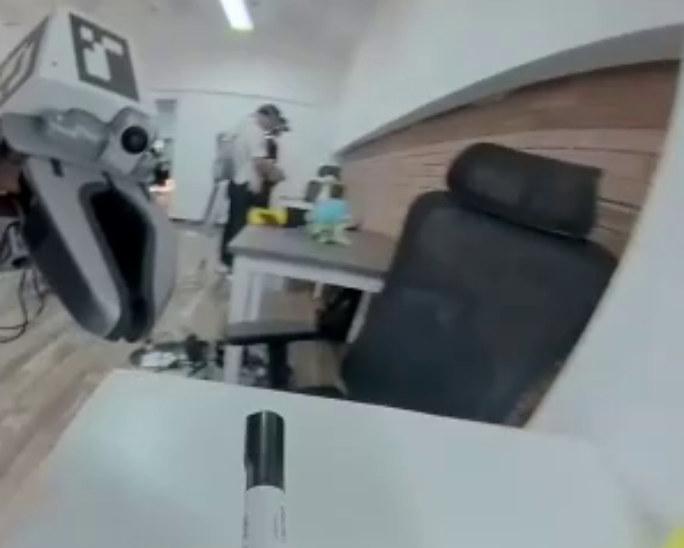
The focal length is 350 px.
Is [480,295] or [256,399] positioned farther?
[480,295]

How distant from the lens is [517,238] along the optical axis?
746 mm

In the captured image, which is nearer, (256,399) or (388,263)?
(256,399)

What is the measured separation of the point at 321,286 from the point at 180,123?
3.377 m

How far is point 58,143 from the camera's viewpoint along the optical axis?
162 millimetres

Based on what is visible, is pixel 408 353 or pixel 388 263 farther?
pixel 388 263

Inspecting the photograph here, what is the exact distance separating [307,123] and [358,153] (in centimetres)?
137.5

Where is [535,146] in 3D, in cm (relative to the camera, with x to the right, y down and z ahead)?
(58.1, -40.9, 107.2)

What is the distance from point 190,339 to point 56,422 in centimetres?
78.8

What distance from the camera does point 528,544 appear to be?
0.221m

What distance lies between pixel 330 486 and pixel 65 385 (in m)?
1.744

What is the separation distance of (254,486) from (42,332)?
243.5 cm

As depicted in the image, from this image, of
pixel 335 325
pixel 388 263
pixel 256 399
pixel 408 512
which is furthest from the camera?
pixel 335 325

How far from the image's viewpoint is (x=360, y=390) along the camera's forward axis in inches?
34.28

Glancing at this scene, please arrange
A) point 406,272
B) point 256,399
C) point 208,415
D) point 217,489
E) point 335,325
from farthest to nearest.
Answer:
1. point 335,325
2. point 406,272
3. point 256,399
4. point 208,415
5. point 217,489

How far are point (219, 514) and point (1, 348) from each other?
226.5 centimetres

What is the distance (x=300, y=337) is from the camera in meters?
0.828

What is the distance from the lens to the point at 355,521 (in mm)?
205

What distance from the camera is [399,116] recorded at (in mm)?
2095

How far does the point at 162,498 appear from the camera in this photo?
0.580 feet

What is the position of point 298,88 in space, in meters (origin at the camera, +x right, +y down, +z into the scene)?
(-0.480, -2.450, 4.651)

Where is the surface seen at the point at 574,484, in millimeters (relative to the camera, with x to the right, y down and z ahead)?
(276, 207, 319)

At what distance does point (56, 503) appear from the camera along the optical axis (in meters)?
0.142
